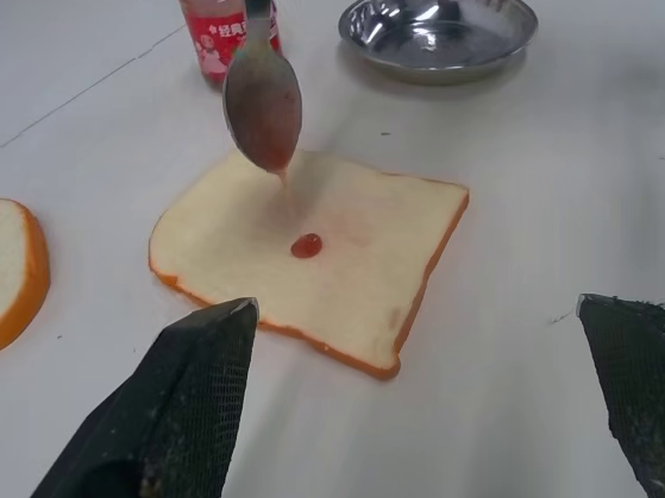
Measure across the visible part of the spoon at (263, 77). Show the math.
True size ≈ 2.7 cm
Edge pixels: (225, 77), (296, 77)
Size in the image = 296 - 225 = 71 px
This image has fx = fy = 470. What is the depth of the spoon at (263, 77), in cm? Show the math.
Distance from the camera = focal length · true size / size in the image = 470 · 2.7 / 71 = 17.9 cm
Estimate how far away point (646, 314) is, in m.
0.081
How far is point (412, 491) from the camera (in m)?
0.163
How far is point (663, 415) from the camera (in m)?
0.072
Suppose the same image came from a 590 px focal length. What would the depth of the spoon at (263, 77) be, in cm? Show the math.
Distance from the camera = focal length · true size / size in the image = 590 · 2.7 / 71 = 22.4 cm
